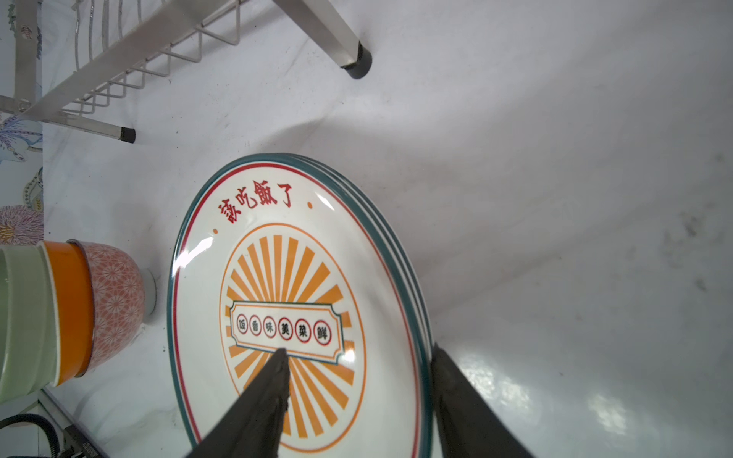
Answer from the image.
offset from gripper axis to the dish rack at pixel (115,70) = 5 inches left; 4 inches up.
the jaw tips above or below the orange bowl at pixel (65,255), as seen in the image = Below.
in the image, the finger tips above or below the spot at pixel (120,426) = Above.
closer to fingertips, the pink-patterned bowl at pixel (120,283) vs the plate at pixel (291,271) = The plate.
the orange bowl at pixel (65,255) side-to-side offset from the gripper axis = 9 inches left.
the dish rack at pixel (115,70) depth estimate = 6 inches.
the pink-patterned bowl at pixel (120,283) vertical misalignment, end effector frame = 3 inches down.
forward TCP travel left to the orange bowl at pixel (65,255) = 5 inches.
